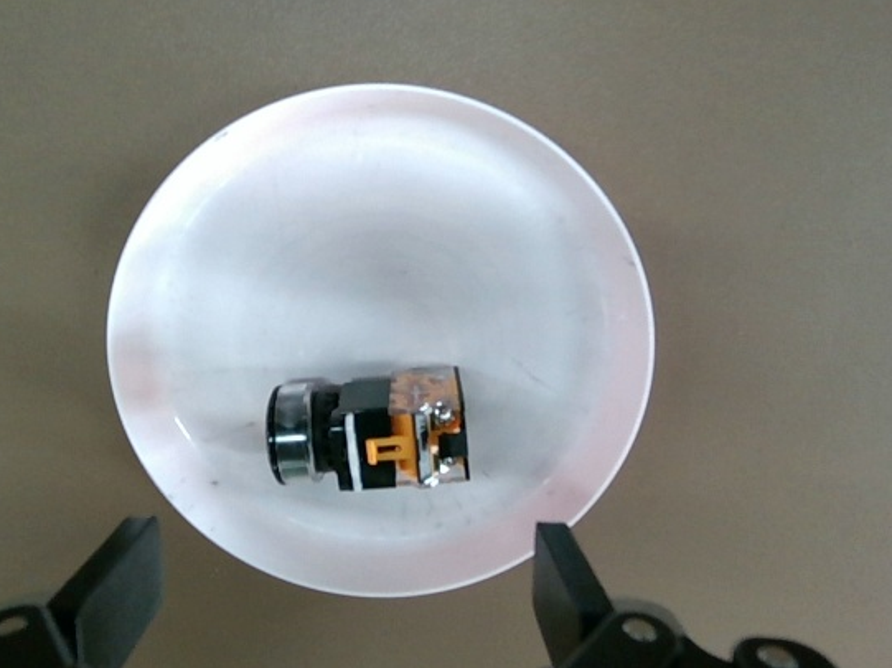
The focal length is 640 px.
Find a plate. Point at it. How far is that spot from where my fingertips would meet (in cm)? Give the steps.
Where the fingertips would meet: pixel (352, 536), depth ≈ 16.4 cm
Plate: pixel (376, 221), depth ≈ 22.0 cm
Forward = object depth − fingertip depth = 22.0 − 16.4 = 5.6 cm
Right of the fingertips ≈ 0.5 cm
Down from the fingertips ≈ -8.8 cm
Total distance = √(forward² + right² + down²) = √(5.6² + 0.5² + (-8.8)²) = 10.4 cm
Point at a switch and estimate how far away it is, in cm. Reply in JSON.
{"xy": [371, 434], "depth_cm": 20.5}
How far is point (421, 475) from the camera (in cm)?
20.7
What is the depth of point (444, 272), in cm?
22.5
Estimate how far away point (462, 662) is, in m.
0.274
